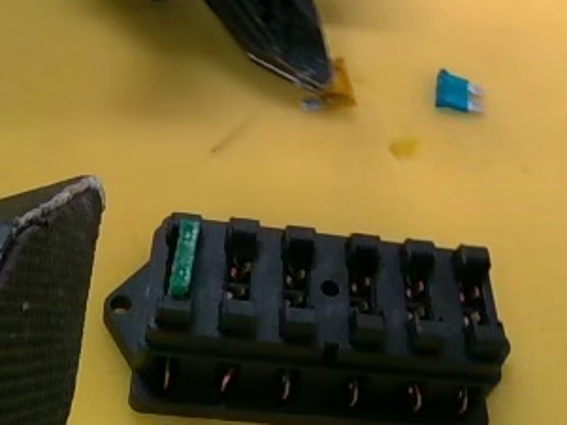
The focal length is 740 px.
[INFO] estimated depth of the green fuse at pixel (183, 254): 18cm
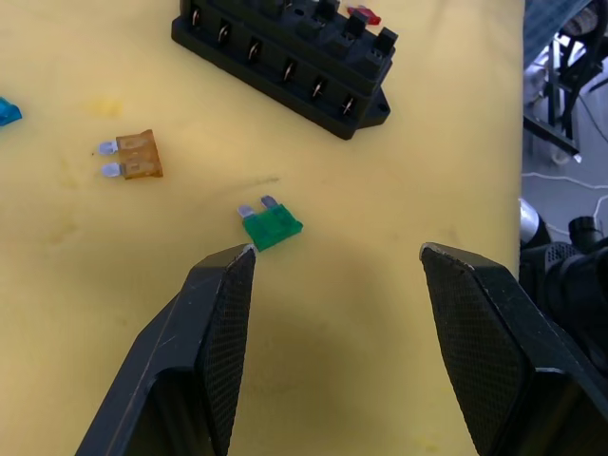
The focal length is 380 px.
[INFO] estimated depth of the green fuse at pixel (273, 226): 13cm
